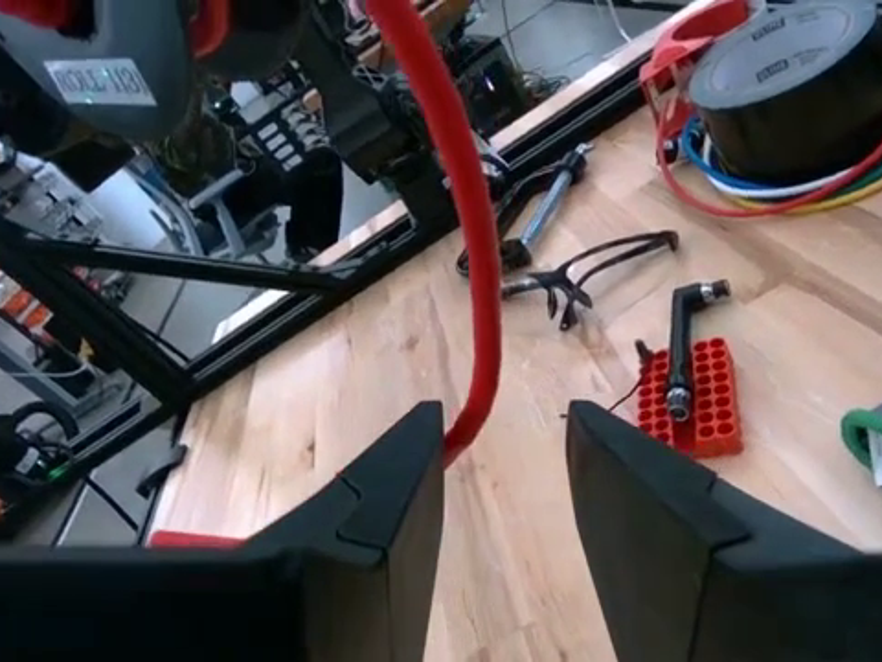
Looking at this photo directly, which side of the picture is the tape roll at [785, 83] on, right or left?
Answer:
right
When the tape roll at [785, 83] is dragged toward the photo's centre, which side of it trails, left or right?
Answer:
right
